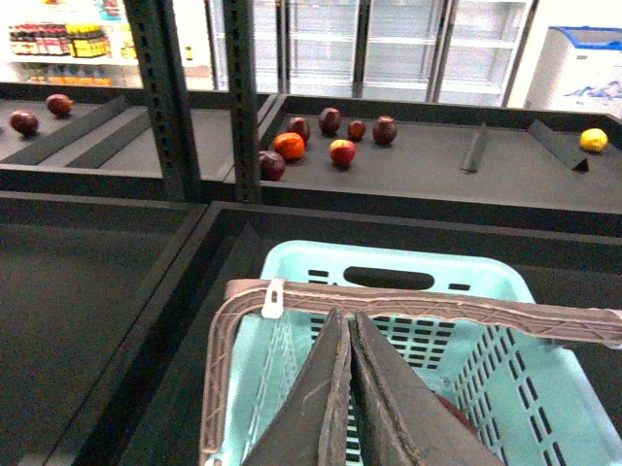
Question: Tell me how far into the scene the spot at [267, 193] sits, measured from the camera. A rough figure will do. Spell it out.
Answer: Eighty-eight centimetres

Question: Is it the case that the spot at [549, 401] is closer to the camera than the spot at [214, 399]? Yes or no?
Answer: No

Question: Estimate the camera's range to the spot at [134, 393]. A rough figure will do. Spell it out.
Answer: Forty-eight centimetres

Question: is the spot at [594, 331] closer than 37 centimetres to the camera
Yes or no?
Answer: Yes

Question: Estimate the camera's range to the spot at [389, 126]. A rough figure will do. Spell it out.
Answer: One hundred twenty-two centimetres

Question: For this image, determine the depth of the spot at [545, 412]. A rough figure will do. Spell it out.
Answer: Thirty-three centimetres

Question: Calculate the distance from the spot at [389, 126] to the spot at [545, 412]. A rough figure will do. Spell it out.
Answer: One hundred three centimetres

